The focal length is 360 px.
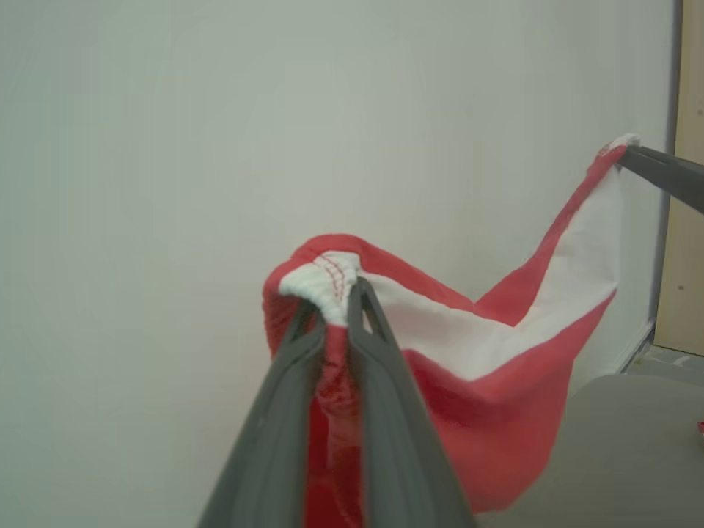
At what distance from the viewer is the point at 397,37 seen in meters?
0.356

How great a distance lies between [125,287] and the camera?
0.736ft

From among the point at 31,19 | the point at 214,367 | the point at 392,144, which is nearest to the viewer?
the point at 31,19

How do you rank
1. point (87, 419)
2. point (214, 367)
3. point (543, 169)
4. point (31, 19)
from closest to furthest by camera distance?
point (31, 19)
point (87, 419)
point (214, 367)
point (543, 169)

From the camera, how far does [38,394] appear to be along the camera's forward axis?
0.647 feet

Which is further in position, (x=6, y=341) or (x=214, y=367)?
(x=214, y=367)

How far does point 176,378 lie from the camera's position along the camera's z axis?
0.249m

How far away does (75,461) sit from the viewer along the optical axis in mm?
211

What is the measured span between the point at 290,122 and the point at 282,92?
2.3 centimetres

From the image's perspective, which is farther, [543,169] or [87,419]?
[543,169]

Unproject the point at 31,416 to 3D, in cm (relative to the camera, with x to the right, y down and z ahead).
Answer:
(-19.7, 9.4, 19.5)

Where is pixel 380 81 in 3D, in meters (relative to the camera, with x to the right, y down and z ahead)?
(0.028, -0.174, 0.345)

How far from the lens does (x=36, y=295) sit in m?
0.194

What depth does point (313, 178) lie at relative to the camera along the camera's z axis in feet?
1.011

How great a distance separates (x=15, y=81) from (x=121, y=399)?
20.2 cm

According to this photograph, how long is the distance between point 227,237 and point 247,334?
0.261 feet

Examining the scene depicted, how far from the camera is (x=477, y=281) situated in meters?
0.485

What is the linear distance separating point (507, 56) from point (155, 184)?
0.492 m

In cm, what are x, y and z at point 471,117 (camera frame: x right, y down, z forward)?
(14.4, -17.7, 44.0)

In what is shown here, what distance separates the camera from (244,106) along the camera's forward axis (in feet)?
0.866

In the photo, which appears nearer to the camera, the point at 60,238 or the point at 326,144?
the point at 60,238

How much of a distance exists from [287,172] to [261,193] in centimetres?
3.0

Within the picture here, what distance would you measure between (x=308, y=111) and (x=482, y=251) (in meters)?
0.301
